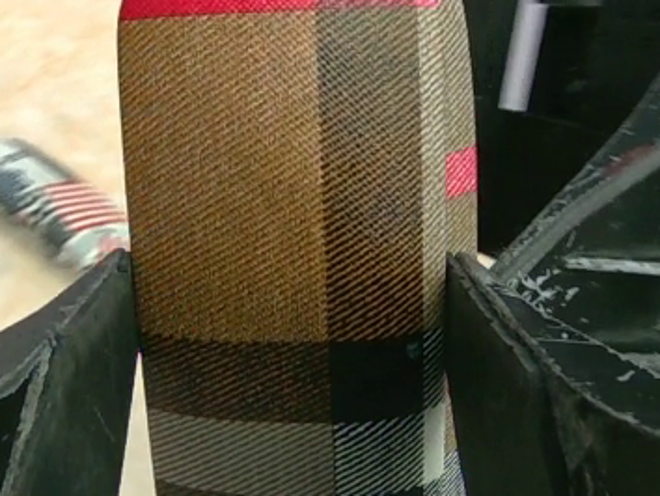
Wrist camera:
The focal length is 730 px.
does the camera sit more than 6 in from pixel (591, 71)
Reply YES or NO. YES
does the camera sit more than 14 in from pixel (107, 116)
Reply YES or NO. YES
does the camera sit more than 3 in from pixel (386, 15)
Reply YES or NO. YES
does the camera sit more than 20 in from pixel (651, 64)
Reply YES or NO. NO
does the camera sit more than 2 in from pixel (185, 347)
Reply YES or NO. YES
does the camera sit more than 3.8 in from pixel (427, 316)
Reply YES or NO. YES
